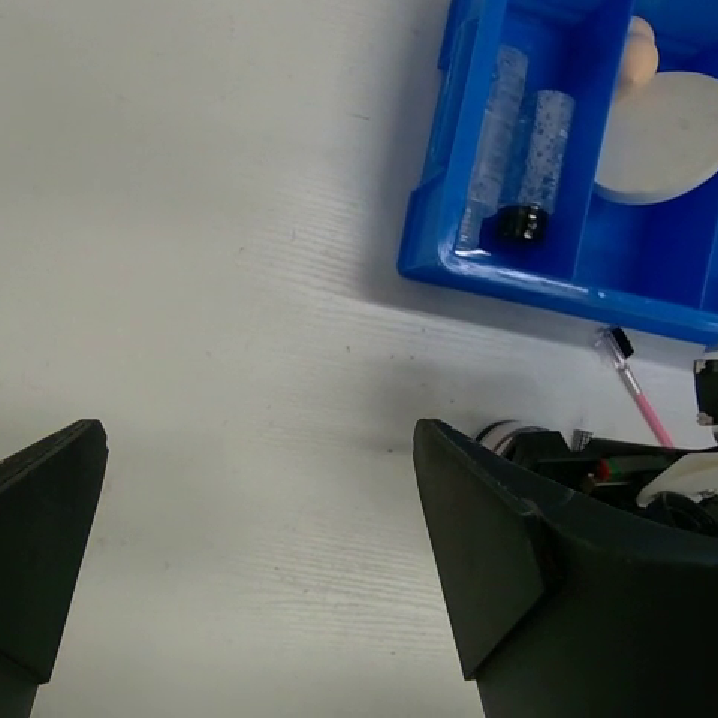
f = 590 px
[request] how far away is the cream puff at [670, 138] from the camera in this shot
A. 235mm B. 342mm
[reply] B
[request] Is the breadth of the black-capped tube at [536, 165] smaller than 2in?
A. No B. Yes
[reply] B
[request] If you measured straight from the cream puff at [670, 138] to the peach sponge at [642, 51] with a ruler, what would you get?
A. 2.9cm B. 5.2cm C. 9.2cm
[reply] B
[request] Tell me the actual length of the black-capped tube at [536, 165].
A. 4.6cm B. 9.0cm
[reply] B
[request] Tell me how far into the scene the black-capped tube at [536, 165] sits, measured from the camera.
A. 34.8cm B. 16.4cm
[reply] A
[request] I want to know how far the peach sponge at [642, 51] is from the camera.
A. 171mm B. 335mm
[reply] B
